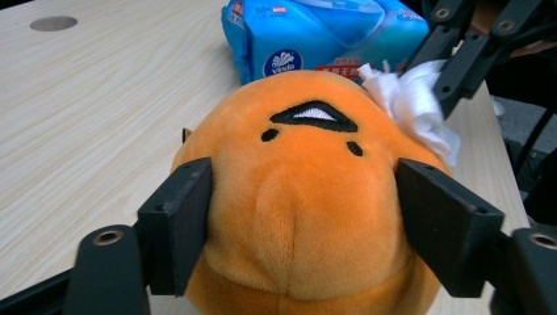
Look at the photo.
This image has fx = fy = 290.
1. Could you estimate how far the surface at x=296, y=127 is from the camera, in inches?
3.6
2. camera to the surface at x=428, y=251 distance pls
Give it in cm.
7.6
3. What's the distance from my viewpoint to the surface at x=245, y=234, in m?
0.078
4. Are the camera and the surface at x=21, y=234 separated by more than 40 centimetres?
No.
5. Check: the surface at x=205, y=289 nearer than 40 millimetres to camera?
No.
